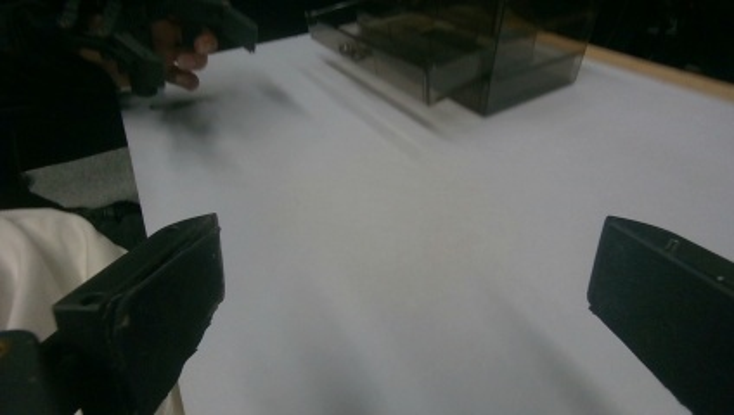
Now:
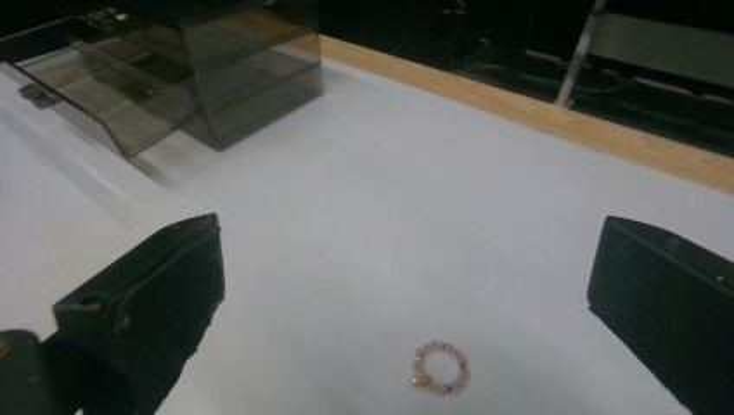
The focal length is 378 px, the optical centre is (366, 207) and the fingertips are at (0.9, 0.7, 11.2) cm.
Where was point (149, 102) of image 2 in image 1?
[442, 67]
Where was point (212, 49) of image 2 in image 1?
[513, 23]
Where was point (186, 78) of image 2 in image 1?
[477, 49]
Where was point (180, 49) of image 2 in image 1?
[486, 21]
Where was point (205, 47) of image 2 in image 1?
[510, 20]
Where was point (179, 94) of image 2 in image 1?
[468, 62]
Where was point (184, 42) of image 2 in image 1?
[500, 12]
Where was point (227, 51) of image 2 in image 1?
[523, 27]
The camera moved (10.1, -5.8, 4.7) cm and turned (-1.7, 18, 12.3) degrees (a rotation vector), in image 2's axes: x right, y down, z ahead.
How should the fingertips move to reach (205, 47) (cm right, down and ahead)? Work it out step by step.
Match in image 1: (510, 20)
Lens distortion: small
Without the rotation = (510, 20) rotated by (1.7, -18, -12.3) degrees = (345, 2)
Parallax in x = 345 - 205 = 140 px
Pixels from centre = 345 - 366 = -21 px
Depth = (focal length × move right - pixels from centre × move ahead) / parallax = (378 × 10.1 - (-21) × 4.7) / 140 = (3817.8 - (-98.7)) / 140 = 3916.5 / 140 = 28.0 cm
Right of the camera ≈ -12.1 cm
Down from the camera ≈ -12.0 cm
Offset = (right, down, depth) - fingertips = (-12.1, -12.0, 28.0) - (0.9, 0.7, 11.2) = (-13.0, -12.7, 16.8) cm
Would closing now pinch that exact spot? no
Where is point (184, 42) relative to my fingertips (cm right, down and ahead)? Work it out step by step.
Match in image 1: (500, 12)
Lens distortion: small
Without the rotation = (500, 12) rotated by (1.7, -18, -12.3) degrees = (334, -5)
Parallax in x = 334 - 184 = 150 px
Pixels from centre = 334 - 366 = -32 px
Depth = (focal length × move right - pixels from centre × move ahead) / parallax = (378 × 10.1 - (-32) × 4.7) / 150 = (3817.8 - (-150.4)) / 150 = 3968.2 / 150 = 26.5 cm
Right of the camera ≈ -12.9 cm
Down from the camera ≈ -11.7 cm
Offset = (right, down, depth) - fingertips = (-12.9, -11.7, 26.5) - (0.9, 0.7, 11.2) = (-13.8, -12.4, 15.3) cm
Would closing now pinch that exact spot? no
